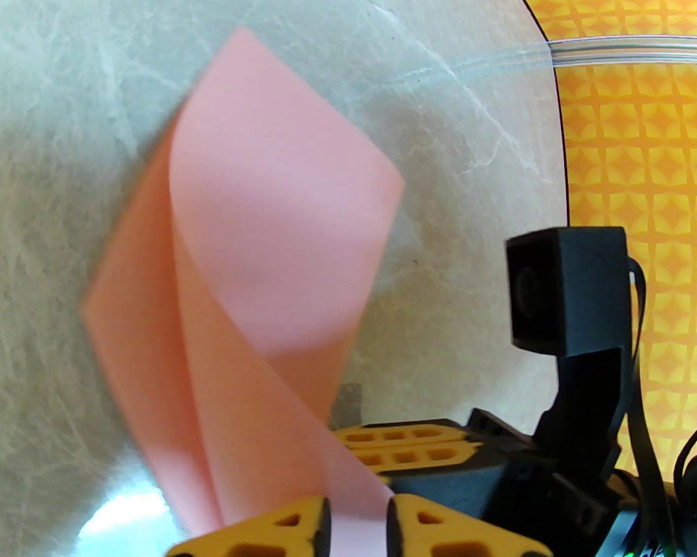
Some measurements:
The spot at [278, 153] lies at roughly 13 cm from the camera.
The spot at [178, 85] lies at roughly 10 cm from the camera.
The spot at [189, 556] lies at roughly 6 cm from the camera.
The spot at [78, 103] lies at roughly 8 cm from the camera.
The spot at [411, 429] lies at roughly 15 cm from the camera.
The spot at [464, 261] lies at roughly 25 cm from the camera.
